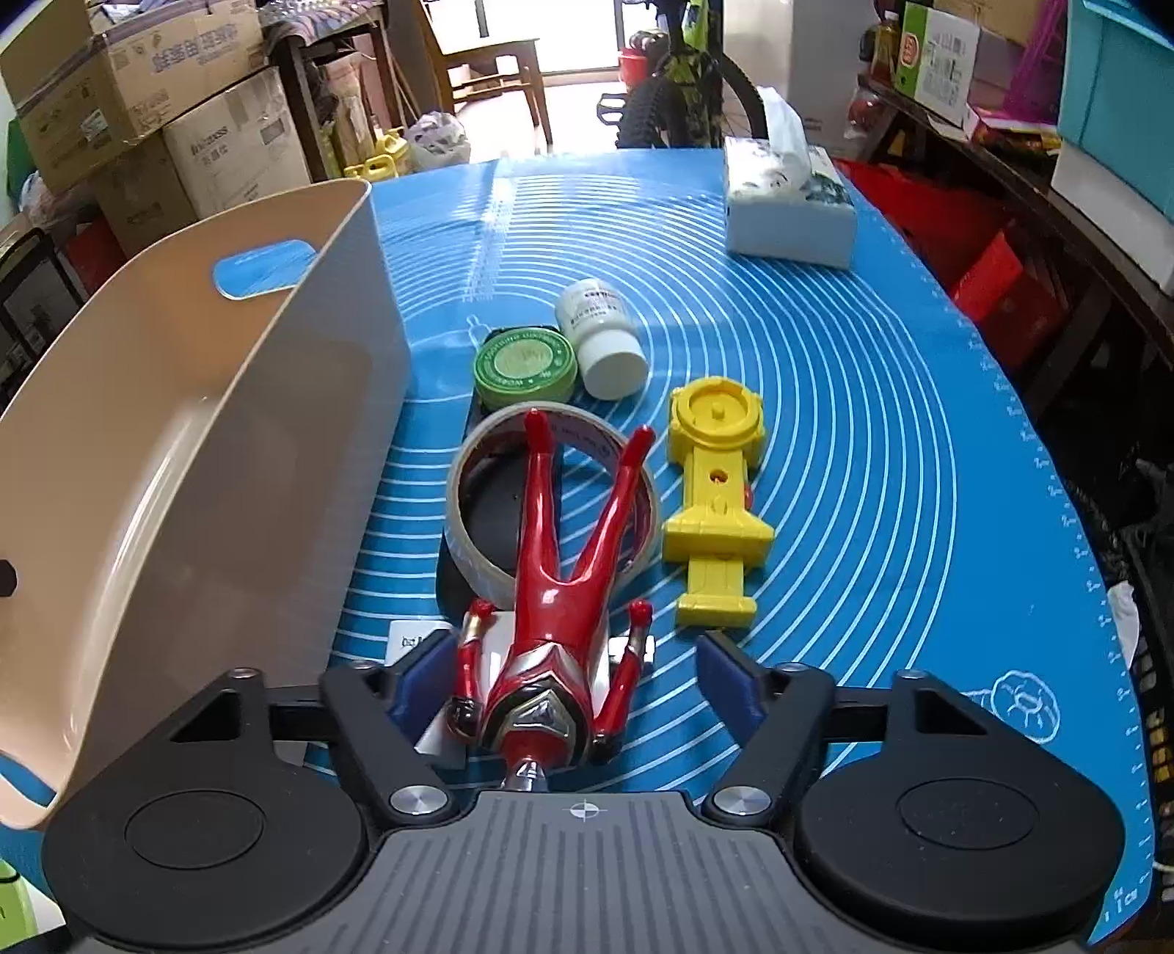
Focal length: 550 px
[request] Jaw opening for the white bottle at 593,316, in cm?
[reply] ~3.2 cm
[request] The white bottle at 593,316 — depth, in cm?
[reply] ~25.9 cm
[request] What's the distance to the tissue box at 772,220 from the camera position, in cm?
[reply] ~31.7 cm
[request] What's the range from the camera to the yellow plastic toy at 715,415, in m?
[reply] ~0.236 m
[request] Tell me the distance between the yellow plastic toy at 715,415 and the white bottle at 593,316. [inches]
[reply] ~3.1 in
